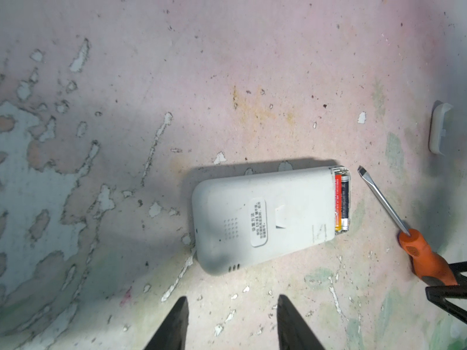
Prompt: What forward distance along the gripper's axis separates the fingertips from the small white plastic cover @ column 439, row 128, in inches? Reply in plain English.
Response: The gripper's remaining advance to be level with the small white plastic cover @ column 439, row 128 is 6.9 inches.

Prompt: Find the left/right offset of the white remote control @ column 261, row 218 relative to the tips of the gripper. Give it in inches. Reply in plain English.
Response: The horizontal offset in the image from the tool tip to the white remote control @ column 261, row 218 is 0.8 inches to the right.

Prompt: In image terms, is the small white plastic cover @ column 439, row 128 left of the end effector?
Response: Nope.

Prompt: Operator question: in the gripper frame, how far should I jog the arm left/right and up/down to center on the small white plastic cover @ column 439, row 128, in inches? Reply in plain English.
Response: To line the gripper up with the small white plastic cover @ column 439, row 128 in its own frame, it should move 9.9 inches to the right and 1.8 inches up.

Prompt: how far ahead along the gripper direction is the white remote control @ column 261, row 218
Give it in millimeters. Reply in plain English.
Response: The fingertips would come level with the white remote control @ column 261, row 218 after a forward move of 44 millimeters.

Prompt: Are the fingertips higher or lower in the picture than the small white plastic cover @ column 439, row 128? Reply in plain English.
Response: In the picture, the fingertips appear lower than the small white plastic cover @ column 439, row 128.

